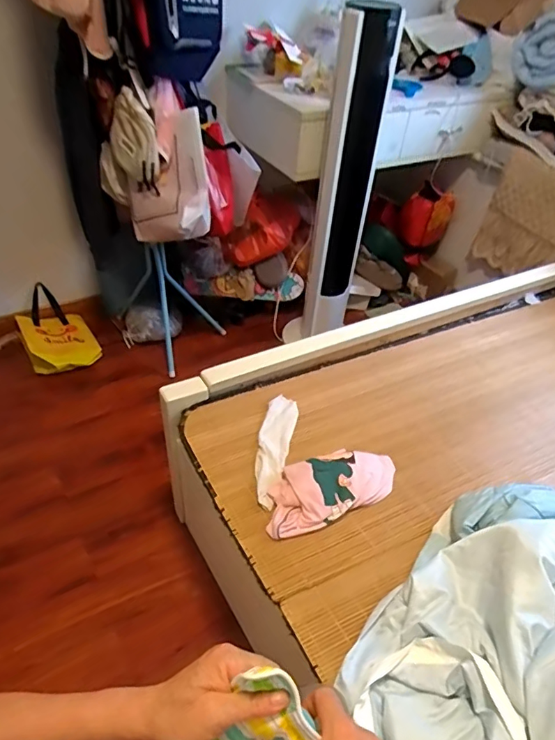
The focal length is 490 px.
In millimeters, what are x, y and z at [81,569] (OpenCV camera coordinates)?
(-531, 542, 1240)

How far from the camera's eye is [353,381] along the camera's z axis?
1.230 m

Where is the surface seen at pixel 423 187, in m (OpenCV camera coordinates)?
(0.564, -0.678, 2.054)

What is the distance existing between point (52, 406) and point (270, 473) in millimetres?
1050

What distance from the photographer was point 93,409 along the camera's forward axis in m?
1.694

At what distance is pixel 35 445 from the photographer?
62.71 inches

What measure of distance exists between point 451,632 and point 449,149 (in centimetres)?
174.3

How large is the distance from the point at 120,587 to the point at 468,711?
89.2 cm

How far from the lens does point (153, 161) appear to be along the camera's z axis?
142.5 cm

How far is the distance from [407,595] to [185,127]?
4.233 feet

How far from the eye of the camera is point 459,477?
1020 millimetres

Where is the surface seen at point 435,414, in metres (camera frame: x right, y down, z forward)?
(0.383, 0.118, 1.190)

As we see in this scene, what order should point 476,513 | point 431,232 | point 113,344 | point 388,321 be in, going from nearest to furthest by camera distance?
point 476,513 → point 388,321 → point 113,344 → point 431,232

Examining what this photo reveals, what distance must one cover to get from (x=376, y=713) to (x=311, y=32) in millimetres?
2048

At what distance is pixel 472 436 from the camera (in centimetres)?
112.9

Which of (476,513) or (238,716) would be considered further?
(476,513)

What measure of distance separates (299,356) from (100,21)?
905 mm

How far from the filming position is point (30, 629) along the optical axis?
109.1 cm

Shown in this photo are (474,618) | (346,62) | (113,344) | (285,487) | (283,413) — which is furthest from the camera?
(113,344)

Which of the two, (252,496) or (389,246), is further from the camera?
(389,246)

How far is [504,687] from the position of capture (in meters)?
0.606

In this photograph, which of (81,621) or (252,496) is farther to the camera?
(81,621)

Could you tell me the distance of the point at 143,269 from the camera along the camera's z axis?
5.932 ft
